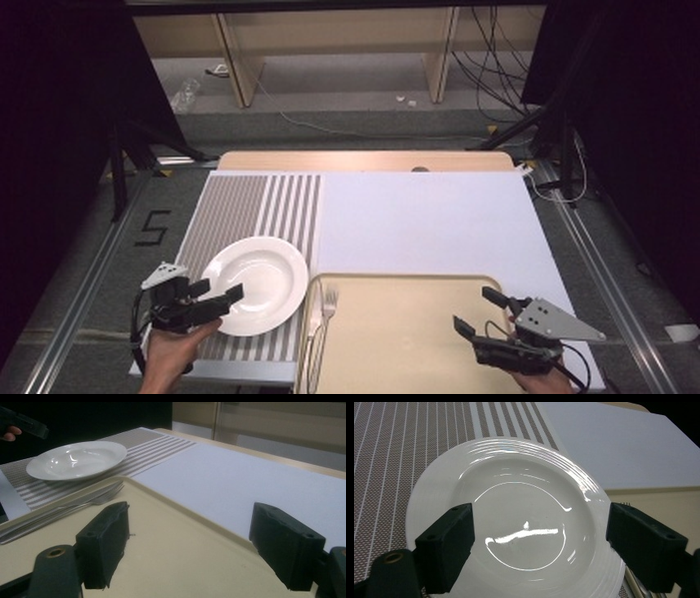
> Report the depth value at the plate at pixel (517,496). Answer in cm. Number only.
21.8
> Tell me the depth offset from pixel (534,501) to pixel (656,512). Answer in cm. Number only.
6.6
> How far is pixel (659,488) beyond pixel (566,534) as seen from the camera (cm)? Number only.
10.9
